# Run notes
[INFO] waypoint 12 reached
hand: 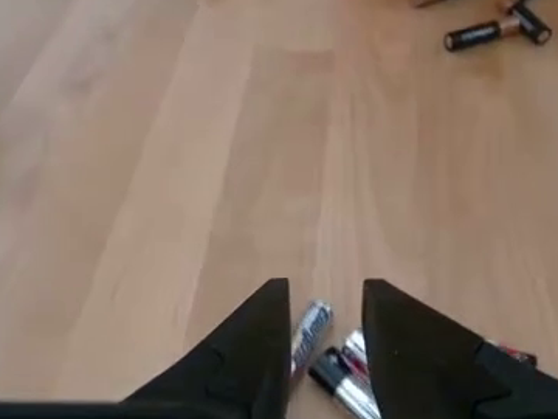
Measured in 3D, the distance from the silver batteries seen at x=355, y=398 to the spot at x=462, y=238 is 3.3 inches.
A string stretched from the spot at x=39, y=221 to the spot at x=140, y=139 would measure 2.6 inches.
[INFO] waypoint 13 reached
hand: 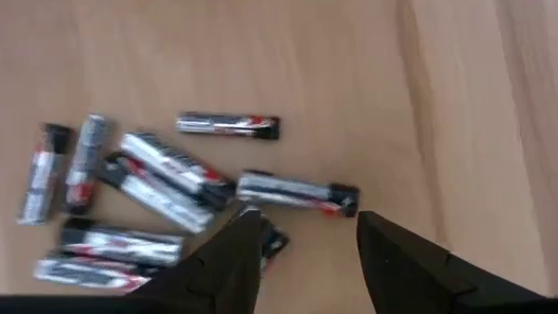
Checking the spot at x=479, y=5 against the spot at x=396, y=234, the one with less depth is the spot at x=396, y=234.
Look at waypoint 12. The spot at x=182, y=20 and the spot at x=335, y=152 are 6.1 inches apart.
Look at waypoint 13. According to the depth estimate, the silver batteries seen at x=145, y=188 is 5.4 inches from the camera.
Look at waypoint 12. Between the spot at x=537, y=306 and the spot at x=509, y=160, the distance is 3.0 inches.
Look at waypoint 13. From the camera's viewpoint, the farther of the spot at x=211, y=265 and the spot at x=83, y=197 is the spot at x=83, y=197.
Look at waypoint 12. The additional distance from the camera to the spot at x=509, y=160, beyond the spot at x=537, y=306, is 1.8 inches.
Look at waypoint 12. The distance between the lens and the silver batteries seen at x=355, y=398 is 6.5 inches.
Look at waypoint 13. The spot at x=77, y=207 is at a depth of 5.6 inches.
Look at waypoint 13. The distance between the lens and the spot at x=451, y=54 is 6.0 inches.
